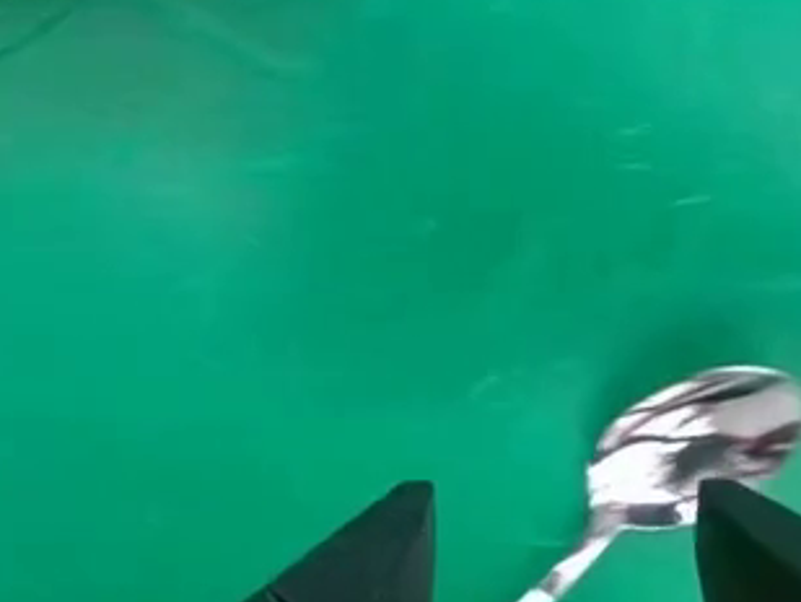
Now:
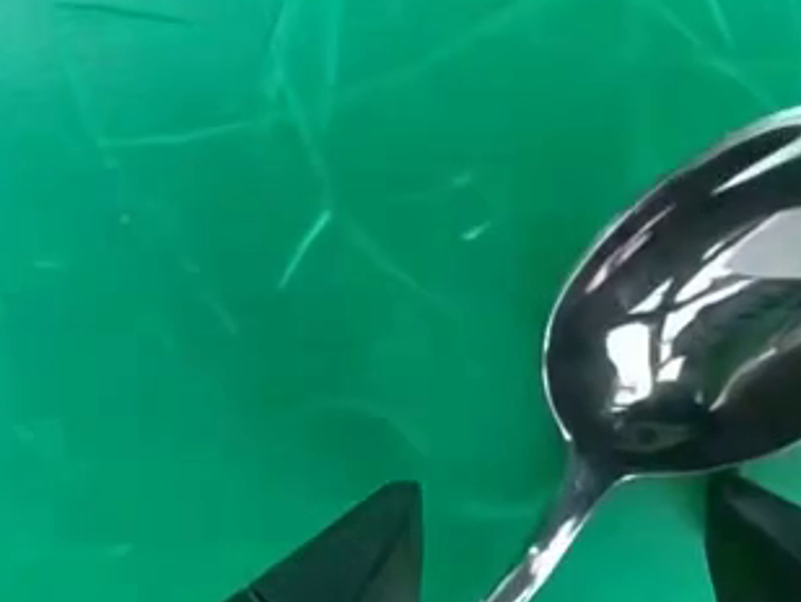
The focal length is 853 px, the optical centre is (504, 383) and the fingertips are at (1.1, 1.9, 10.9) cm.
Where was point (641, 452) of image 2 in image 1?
[641, 511]
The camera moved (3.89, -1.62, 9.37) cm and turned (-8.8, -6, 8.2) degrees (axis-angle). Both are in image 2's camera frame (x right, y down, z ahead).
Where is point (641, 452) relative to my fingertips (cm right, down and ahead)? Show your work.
Same point in image 1: (641, 511)
Lens distortion: small
With the camera's turn undone = (641, 511) rotated by (8.8, 6, -8.2) degrees = (740, 353)
Shift in x = 740 - 641 = 99 px
Pixels from centre = 740 - 504 = 236 px
Depth = (focal length × move right - pixels from centre × move ahead) / shift = (853 × 3.89 - 236 × 9.37) / 99 = (3318.17 - 2211.32) / 99 = 1106.85 / 99 = 11.2 cm
Right of the camera = (x - centre x) × depth / focal length = (641 - 504) × 11.2 / 853 = 1.8 cm
Down from the camera = (y - centre y) × depth / focal length = (452 - 383) × 11.2 / 853 = 0.9 cm
From the fingertips = (right, down, depth) - fingertips = (1.8, 0.9, 11.2) - (1.1, 1.9, 10.9) = (0.7, -1.0, 0.3) cm
Between the fingers? maybe
